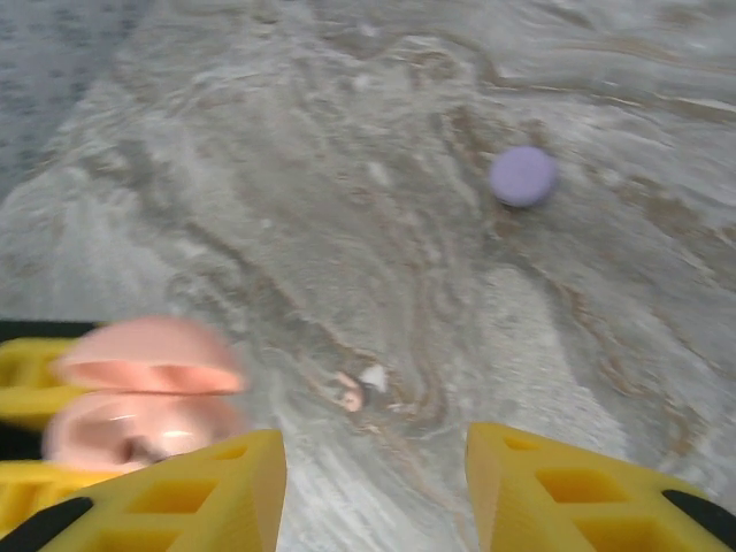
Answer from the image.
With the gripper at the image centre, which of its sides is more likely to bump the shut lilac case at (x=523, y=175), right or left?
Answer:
right
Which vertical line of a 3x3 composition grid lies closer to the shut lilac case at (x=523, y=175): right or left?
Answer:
right
